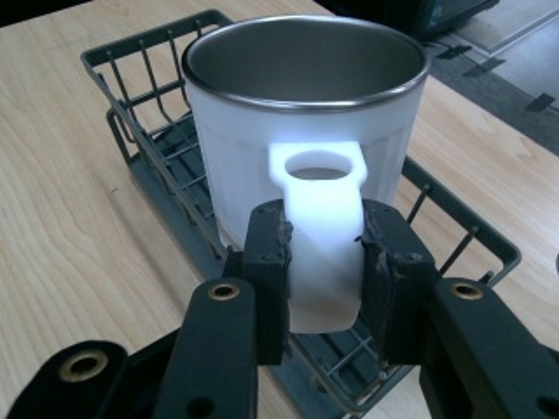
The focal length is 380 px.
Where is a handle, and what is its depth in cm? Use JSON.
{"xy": [315, 170], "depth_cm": 10.7}
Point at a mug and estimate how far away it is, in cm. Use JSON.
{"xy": [331, 105], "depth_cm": 9.7}
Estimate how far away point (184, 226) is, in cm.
25.6
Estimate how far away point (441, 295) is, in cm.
6.8
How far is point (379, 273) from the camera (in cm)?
7.9
